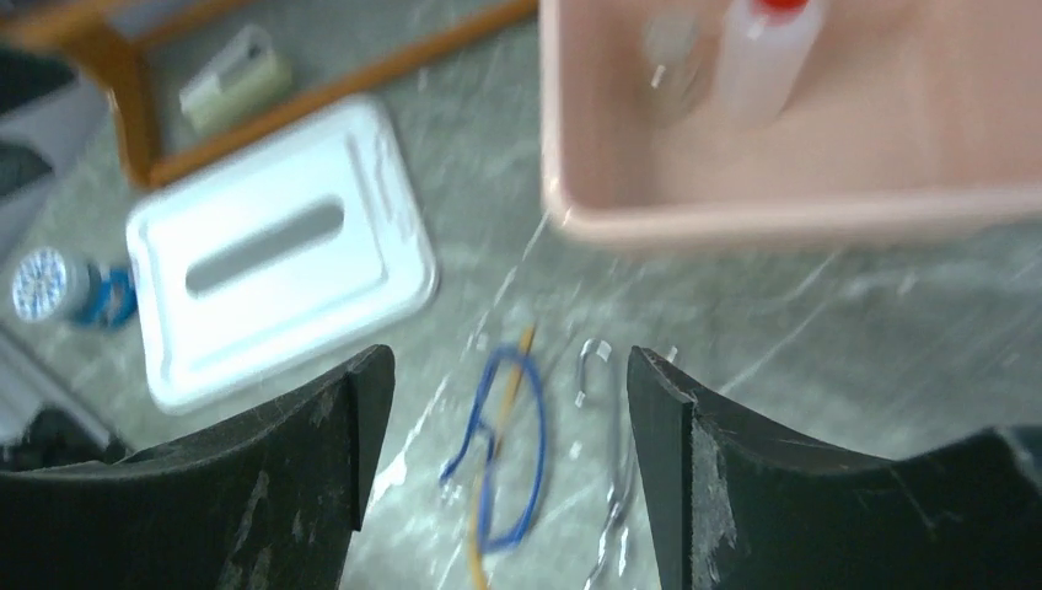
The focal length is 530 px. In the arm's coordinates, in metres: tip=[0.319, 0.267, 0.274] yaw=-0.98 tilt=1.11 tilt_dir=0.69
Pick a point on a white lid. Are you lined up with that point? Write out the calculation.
White lid: pixel (280, 246)
Going straight down, the gripper lands at: (600, 397)
Gap right in the image ≈ -0.283 m
Gap up in the image ≈ 0.135 m
Image right, in the arm's axes = (cos(yaw), sin(yaw)) = (cos(-0.98), sin(-0.98)) = (0.557, -0.830)
Image up, in the arm's axes = (-sin(yaw), cos(yaw)) = (0.830, 0.557)
Move = gap right · image right + gap up · image up = -0.283 · (0.557, -0.830) + 0.135 · (0.830, 0.557) = (-0.046, 0.310) m
Goal = tip + move = (0.319, 0.267) + (-0.046, 0.310) = (0.273, 0.577) m
Distance to move = √((-0.046)² + 0.310²) = 0.313 m
Lined up (within 0.02 m)? 0.313 ≥ 0.02, so no
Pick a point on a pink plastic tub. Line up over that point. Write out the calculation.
Pink plastic tub: pixel (895, 159)
Going straight down, the gripper lands at: (600, 397)
Gap right in the image ≈ 0.225 m
Gap up in the image ≈ 0.170 m
Image right, in the arm's axes = (cos(yaw), sin(yaw)) = (cos(-0.98), sin(-0.98)) = (0.557, -0.830)
Image up, in the arm's axes = (-sin(yaw), cos(yaw)) = (0.830, 0.557)
Move = gap right · image right + gap up · image up = 0.225 · (0.557, -0.830) + 0.170 · (0.830, 0.557) = (0.266, -0.092) m
Goal = tip + move = (0.319, 0.267) + (0.266, -0.092) = (0.585, 0.175) m
Distance to move = √(0.266² + (-0.092)²) = 0.281 m
Lined up to begin with (within 0.02 m)? 0.281 ≥ 0.02, so no
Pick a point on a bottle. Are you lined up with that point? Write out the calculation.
Bottle: pixel (772, 27)
Going straight down, the gripper lands at: (600, 397)
Gap right in the image ≈ 0.123 m
Gap up in the image ≈ 0.215 m
Image right, in the arm's axes = (cos(yaw), sin(yaw)) = (cos(-0.98), sin(-0.98)) = (0.557, -0.830)
Image up, in the arm's axes = (-sin(yaw), cos(yaw)) = (0.830, 0.557)
Move = gap right · image right + gap up · image up = 0.123 · (0.557, -0.830) + 0.215 · (0.830, 0.557) = (0.247, 0.018) m
Goal = tip + move = (0.319, 0.267) + (0.247, 0.018) = (0.566, 0.285) m
Distance to move = √(0.247² + 0.018²) = 0.248 m
Lined up (within 0.02 m)? 0.248 ≥ 0.02, so no
